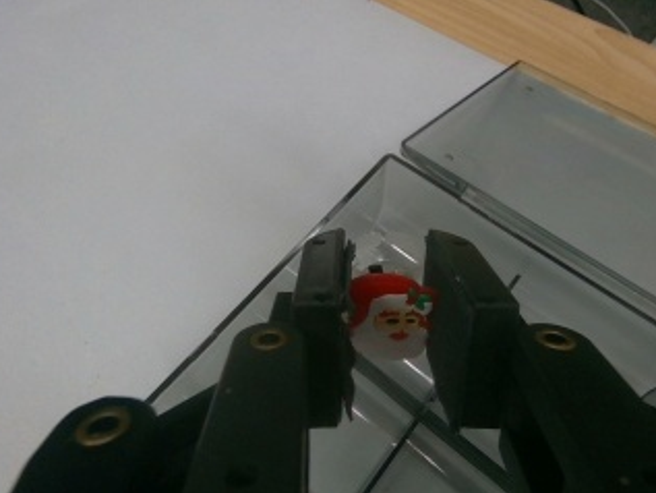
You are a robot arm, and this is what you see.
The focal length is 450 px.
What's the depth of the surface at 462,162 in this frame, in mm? 214 mm.
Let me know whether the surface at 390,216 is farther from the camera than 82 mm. Yes.
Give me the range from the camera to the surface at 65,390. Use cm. 17.2 cm.
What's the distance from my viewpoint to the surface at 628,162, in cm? 21.0 cm.
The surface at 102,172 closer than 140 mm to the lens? No.
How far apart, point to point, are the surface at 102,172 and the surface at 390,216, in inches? 5.5 in.
